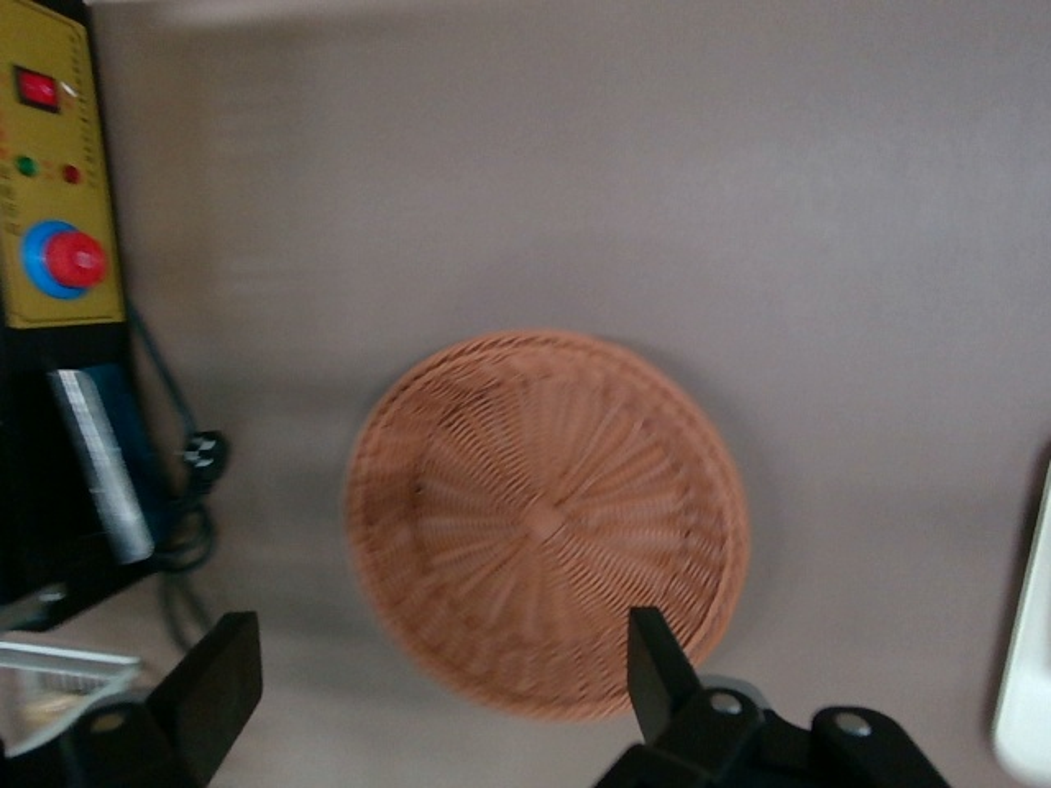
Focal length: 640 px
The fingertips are 33 cm off the table.
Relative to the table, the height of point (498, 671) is 4 cm.
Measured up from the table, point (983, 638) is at 0 cm.
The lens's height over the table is 48 cm.
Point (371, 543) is 5 cm above the table.
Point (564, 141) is 0 cm above the table.
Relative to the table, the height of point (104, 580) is 7 cm.
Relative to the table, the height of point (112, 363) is 3 cm.
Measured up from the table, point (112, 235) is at 2 cm.
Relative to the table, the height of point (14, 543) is 13 cm.
